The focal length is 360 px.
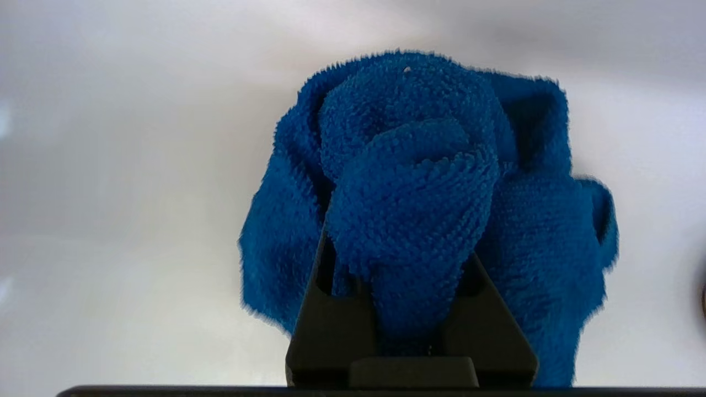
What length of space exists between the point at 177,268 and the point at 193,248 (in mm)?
13

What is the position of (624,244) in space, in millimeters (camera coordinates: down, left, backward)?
(21, -139, -182)

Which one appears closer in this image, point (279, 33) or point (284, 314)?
point (284, 314)

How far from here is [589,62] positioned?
6.90 inches

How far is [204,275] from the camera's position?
18.3cm

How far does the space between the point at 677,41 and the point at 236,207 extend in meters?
0.22

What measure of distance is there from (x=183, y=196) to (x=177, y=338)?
74 mm

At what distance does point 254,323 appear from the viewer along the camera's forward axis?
193 mm

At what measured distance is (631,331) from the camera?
18.4 centimetres

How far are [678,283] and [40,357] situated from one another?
0.33 metres

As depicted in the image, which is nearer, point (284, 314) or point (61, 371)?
point (284, 314)

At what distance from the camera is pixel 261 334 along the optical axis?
195 millimetres

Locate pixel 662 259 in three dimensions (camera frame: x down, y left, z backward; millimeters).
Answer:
(29, -156, -179)

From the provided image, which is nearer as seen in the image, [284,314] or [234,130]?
[284,314]

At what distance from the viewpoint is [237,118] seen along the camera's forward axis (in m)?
0.18

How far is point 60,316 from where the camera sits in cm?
18.1

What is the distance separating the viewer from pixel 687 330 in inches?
7.05

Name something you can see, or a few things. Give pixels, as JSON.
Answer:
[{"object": "towel", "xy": [418, 182]}]
